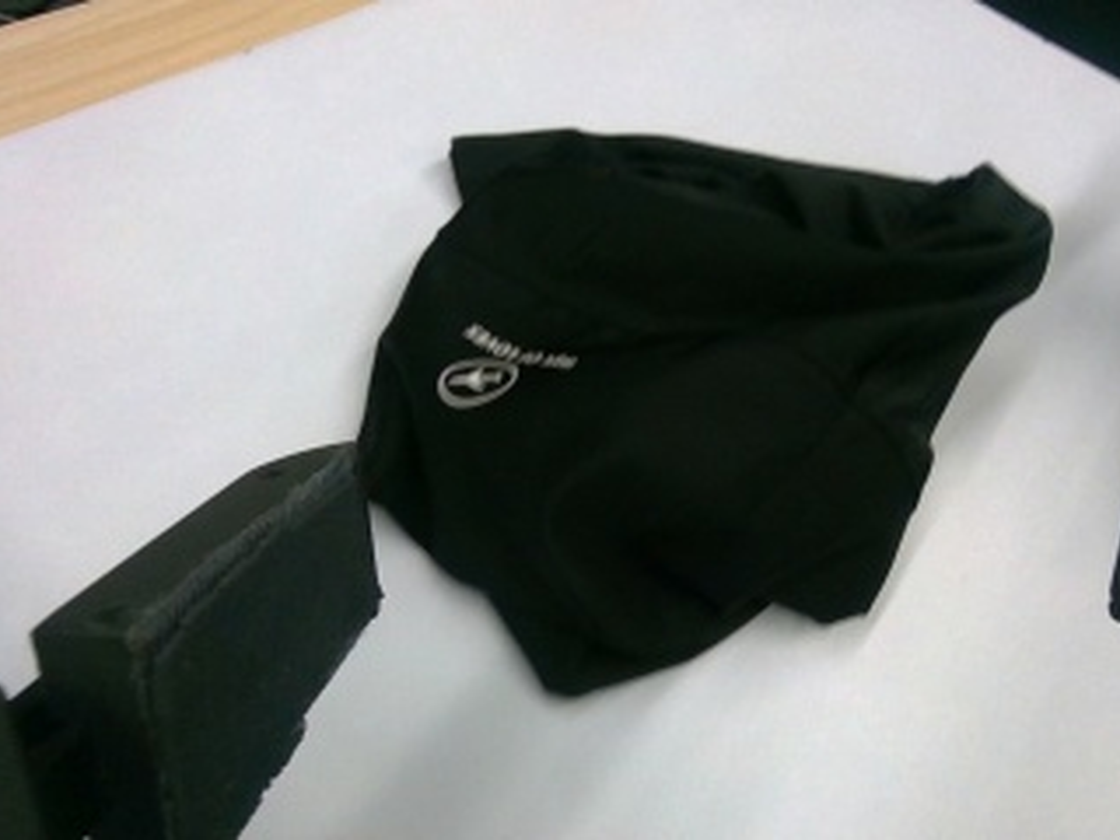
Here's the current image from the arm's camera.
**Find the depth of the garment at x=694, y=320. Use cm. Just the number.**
24

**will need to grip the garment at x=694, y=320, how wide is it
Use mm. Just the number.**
175

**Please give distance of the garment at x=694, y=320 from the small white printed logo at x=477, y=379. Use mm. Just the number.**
70

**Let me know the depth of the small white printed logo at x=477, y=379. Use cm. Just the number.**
23

